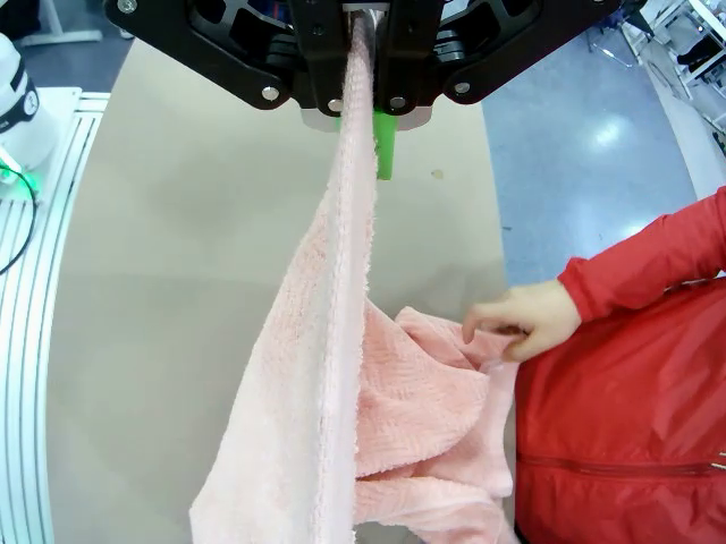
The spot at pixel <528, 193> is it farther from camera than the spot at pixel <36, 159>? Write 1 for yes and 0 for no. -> 1
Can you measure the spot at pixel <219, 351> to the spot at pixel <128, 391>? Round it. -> 12 cm
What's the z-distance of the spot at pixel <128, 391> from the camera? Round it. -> 40 cm
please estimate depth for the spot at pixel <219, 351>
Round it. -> 44 cm
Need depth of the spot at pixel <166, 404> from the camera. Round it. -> 40 cm
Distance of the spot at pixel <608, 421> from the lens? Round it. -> 38 cm
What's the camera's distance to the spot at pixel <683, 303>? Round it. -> 37 cm
